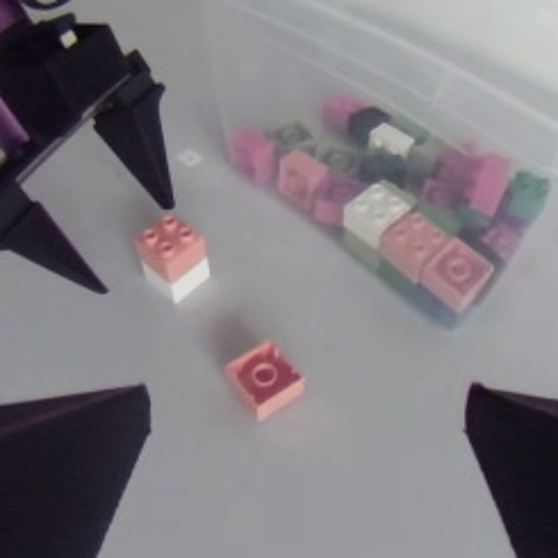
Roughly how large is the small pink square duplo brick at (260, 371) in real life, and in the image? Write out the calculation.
Real span ≈ 3.6 cm
Endpoints: (248, 353), (284, 406)
Span in the image = √((284 - 248)² + (406 - 353)²) = 64 px
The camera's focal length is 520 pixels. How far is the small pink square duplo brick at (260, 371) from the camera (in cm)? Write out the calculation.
Depth = focal length · real span / span in the image = 520 · 3.6 / 64 = 29.2 cm
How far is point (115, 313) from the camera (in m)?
0.319
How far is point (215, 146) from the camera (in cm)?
43.5
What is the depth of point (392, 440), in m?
0.278
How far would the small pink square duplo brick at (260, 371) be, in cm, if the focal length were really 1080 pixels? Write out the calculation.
Depth = focal length · real span / span in the image = 1080 · 3.6 / 64 = 60.8 cm
